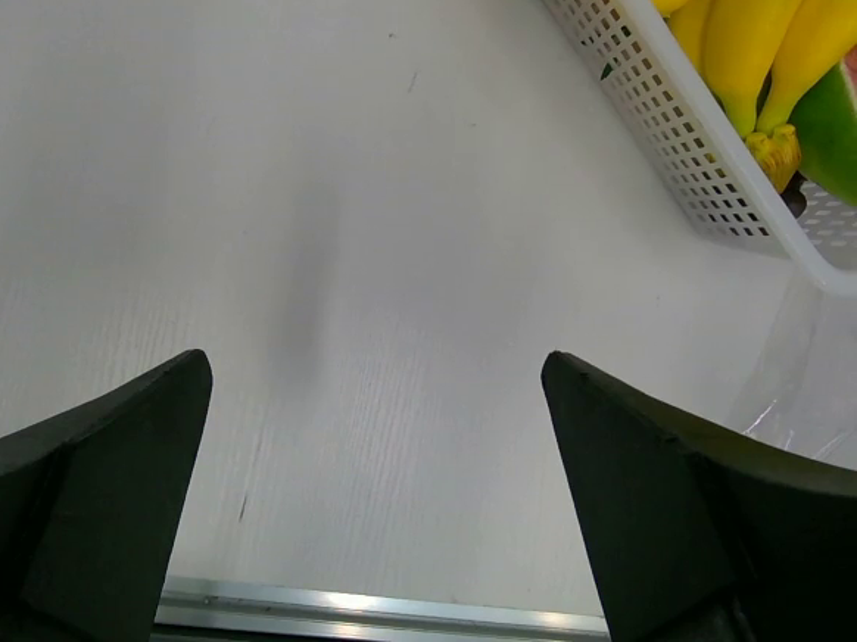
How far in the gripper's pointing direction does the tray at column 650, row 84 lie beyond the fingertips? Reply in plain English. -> The forward distance from the fingertips along the gripper's pointing direction to the tray at column 650, row 84 is 21.7 centimetres.
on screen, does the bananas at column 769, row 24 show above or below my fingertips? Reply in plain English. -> The bananas at column 769, row 24 appears above the fingertips in the image.
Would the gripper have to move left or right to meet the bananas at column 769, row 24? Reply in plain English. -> Relative to the end effector, the bananas at column 769, row 24 falls on the right.
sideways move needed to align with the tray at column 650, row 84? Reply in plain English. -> The left/right displacement of the tray at column 650, row 84 relative to the tool tip is 14.8 centimetres right.
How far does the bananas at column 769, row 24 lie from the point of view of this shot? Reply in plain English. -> The range from the camera to the bananas at column 769, row 24 is 28.7 centimetres.
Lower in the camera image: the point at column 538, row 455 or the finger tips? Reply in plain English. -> The point at column 538, row 455 is lower in the camera image.
